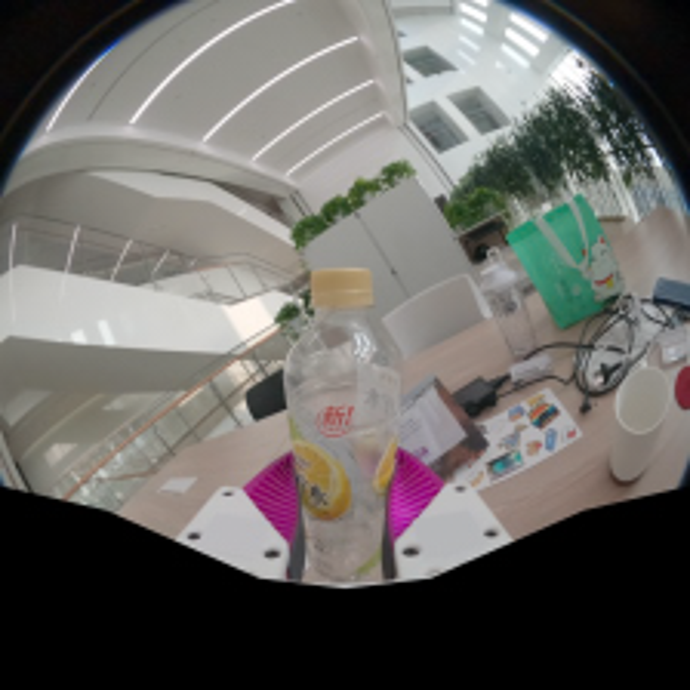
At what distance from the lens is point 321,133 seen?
6014 mm

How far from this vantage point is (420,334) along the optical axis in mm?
991

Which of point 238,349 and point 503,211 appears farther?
point 238,349

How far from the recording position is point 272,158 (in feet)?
20.330

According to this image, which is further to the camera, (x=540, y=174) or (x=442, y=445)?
(x=540, y=174)

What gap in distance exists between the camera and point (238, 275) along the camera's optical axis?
18.595 feet

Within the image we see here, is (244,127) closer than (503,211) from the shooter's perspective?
No

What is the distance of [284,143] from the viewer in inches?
228.45

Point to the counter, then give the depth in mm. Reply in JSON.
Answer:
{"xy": [549, 485], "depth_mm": 222}

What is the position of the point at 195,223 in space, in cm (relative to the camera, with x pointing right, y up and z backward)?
(-336.2, 270.4, -493.0)

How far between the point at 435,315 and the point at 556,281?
0.536m

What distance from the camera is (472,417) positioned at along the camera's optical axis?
0.457 m

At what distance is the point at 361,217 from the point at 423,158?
5.665 meters

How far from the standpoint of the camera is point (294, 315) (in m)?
3.464

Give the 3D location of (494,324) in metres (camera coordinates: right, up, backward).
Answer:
(0.463, 0.058, -0.747)

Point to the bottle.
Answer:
[340,401]

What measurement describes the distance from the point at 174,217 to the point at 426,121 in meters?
7.198

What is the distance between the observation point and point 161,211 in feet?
13.109

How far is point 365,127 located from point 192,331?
765.5 centimetres
